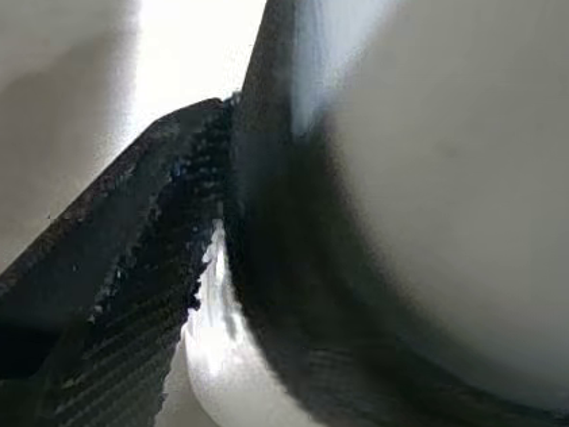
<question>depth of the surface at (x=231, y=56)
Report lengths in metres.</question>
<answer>I'd estimate 0.276 metres.</answer>
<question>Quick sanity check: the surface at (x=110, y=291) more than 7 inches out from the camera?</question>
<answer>no</answer>
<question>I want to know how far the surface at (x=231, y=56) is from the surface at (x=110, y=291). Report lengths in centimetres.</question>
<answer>That's roughly 19.1 centimetres.</answer>
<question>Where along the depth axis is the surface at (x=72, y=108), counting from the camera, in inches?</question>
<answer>The camera is 10.4 inches from the surface at (x=72, y=108).</answer>
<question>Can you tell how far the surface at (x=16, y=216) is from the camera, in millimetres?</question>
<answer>It's roughly 255 millimetres from the lens.</answer>
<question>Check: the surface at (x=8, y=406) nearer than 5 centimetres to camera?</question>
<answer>no</answer>
